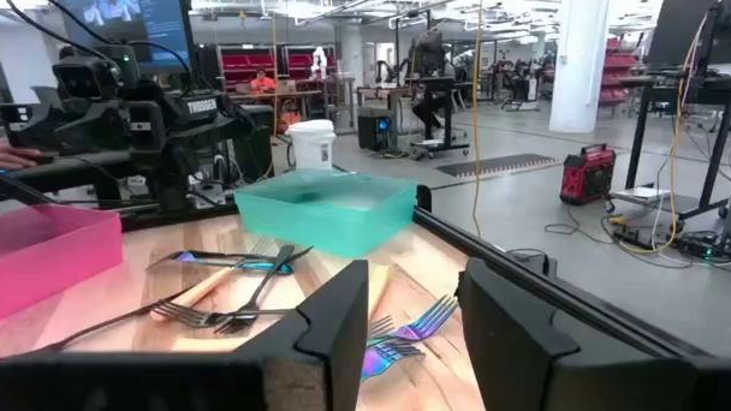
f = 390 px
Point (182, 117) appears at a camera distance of 67 cm.
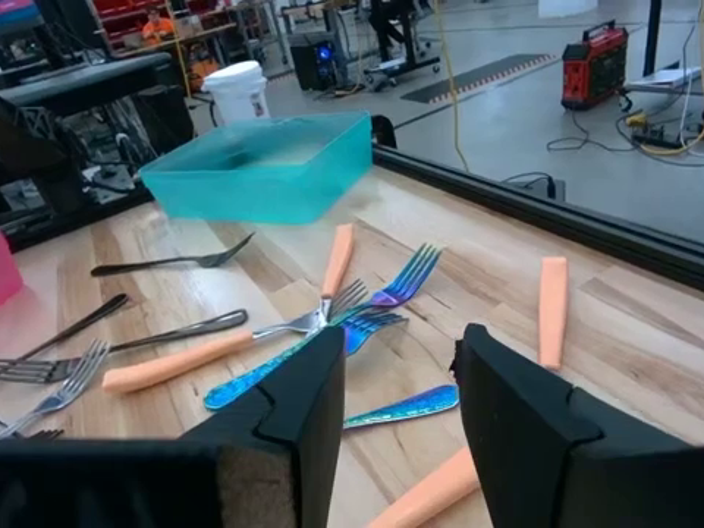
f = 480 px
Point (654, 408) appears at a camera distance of 24 cm.
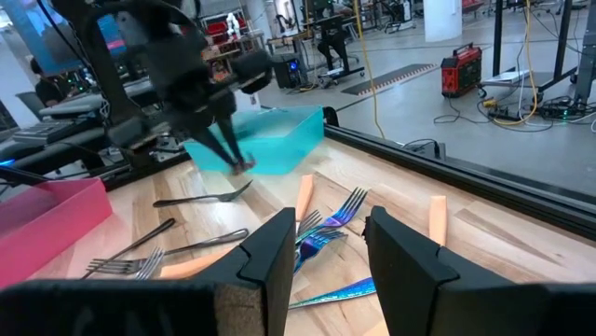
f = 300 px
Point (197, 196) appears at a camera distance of 54 cm.
